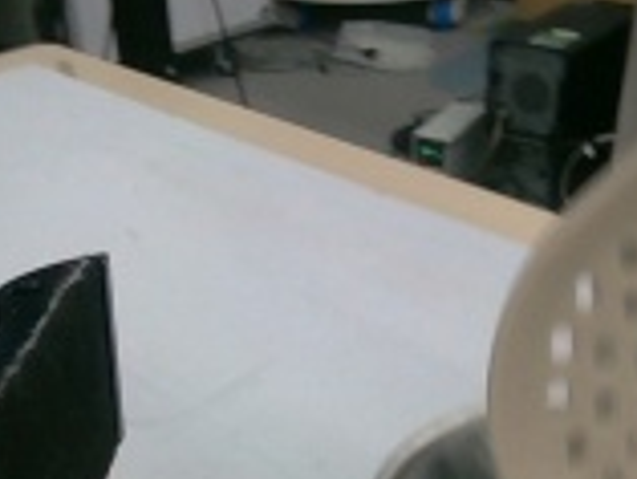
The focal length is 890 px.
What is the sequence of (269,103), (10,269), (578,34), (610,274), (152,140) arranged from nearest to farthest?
(610,274) < (10,269) < (152,140) < (578,34) < (269,103)

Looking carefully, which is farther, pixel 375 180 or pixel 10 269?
pixel 375 180

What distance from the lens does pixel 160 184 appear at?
0.549 metres

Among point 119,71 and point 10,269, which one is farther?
point 119,71

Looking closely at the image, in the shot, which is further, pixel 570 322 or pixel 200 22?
pixel 200 22

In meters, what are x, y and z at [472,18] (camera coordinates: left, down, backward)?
(-0.541, -0.774, -3.138)

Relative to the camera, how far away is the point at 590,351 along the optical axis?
0.714ft

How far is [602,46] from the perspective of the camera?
174.6cm

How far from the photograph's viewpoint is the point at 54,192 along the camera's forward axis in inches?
21.35

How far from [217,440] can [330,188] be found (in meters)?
0.223

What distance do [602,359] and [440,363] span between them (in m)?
0.167

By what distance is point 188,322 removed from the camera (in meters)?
0.416

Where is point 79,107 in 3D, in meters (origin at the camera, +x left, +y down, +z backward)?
(0.180, -0.099, -0.669)

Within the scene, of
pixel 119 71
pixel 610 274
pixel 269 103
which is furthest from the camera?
pixel 269 103

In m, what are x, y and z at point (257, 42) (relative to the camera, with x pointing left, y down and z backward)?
(0.203, -0.652, -2.969)

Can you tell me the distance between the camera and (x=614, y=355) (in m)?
0.217

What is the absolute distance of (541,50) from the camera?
168.1cm

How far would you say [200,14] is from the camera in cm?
255.2

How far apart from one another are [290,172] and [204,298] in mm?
147

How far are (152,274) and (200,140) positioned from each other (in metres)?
0.172

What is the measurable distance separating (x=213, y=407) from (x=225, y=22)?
7.916ft

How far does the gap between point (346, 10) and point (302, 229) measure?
2685 mm

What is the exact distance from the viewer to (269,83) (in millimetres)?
2638
